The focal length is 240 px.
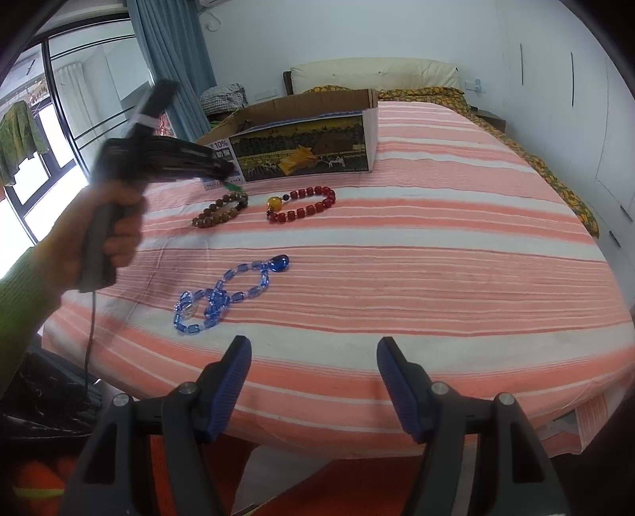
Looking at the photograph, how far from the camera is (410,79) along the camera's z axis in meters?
1.611

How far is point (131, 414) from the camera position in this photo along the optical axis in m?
0.054

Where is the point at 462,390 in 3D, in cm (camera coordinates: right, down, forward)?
(8.7, 6.8, 11.1)

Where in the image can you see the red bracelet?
(306, 206)

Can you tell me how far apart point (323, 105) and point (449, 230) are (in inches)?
14.40

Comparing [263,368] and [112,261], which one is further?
[112,261]

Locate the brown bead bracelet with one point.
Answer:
[220,208]

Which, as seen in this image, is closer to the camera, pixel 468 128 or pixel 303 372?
pixel 303 372

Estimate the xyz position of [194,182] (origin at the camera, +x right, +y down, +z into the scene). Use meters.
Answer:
(-0.235, -0.182, 0.417)

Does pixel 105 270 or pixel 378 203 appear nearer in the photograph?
pixel 105 270

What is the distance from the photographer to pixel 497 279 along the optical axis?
0.155m

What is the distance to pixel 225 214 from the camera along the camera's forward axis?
0.921ft

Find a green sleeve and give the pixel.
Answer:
[25, 295]

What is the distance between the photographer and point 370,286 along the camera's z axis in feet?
0.582

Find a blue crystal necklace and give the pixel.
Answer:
(222,294)

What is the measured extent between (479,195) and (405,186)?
9.5 cm

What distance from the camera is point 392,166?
30.3cm

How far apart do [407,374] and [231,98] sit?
2.726 meters

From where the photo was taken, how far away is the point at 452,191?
0.243 metres

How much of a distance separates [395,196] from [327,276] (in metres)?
0.134

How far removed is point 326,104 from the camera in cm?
39.4
